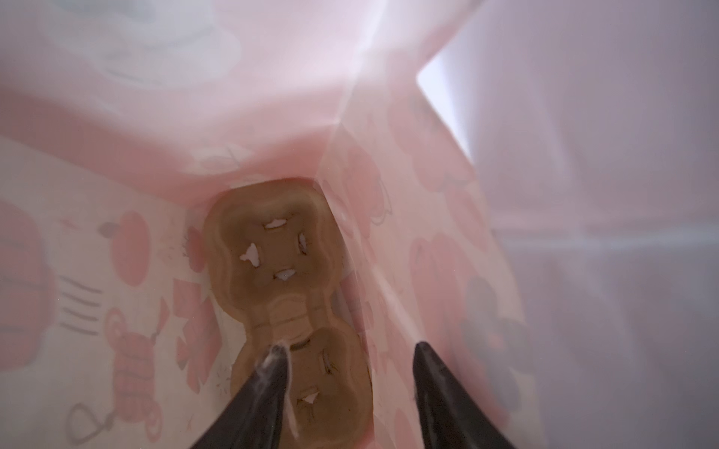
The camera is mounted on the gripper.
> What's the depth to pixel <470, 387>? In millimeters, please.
102 millimeters, roughly.
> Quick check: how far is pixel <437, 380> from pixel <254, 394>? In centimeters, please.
About 5.3 centimeters apart.
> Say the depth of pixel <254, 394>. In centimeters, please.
7.0 centimeters.
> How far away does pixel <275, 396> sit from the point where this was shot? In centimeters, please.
Estimated at 8.2 centimeters.
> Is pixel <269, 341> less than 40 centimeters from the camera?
yes
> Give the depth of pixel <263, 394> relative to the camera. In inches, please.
Approximately 2.8 inches.
